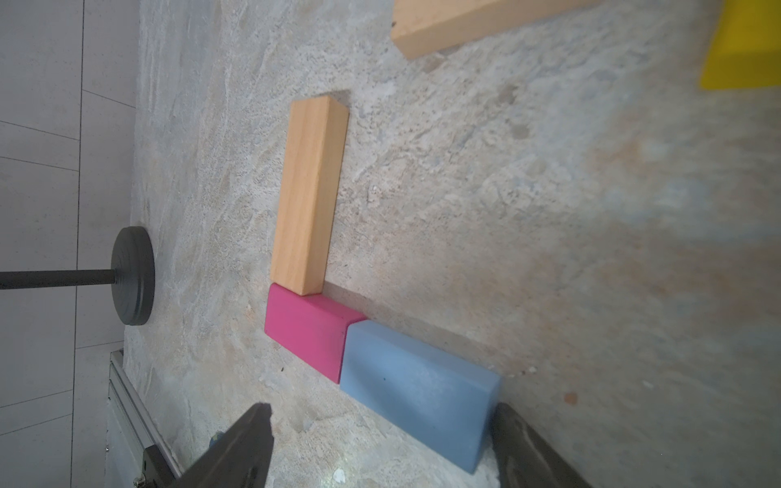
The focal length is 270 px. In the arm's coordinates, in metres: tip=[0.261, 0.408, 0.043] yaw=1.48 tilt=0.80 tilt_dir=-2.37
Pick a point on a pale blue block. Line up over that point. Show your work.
Pale blue block: at (418, 388)
Going straight down, the gripper lands at: (397, 402)
Error right in the picture: about 0.009 m
Error up in the picture: about 0.007 m
Picture right, in the arm's axes = (cos(yaw), sin(yaw)) = (cos(1.48), sin(1.48)) = (0.091, 0.996)
Picture up, in the arm's axes = (-sin(yaw), cos(yaw)) = (-0.996, 0.091)
Move = error right * picture right + error up * picture up = 0.009 * (0.091, 0.996) + 0.007 * (-0.996, 0.091) = (-0.006, 0.010) m
New position = tip + move = (0.261, 0.408) + (-0.006, 0.010) = (0.255, 0.418) m
Length of the move = sqrt((-0.006)^2 + 0.010^2) = 0.012 m
Lined up already (within 0.02 m)? 0.012 < 0.02, so yes
